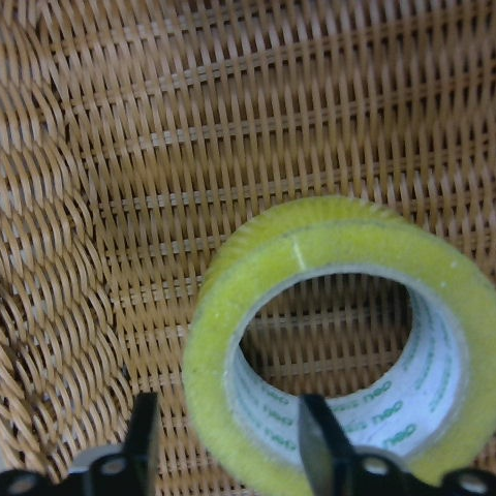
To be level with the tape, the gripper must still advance 2.2 centimetres.
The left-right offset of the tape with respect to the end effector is 8.0 centimetres to the right.
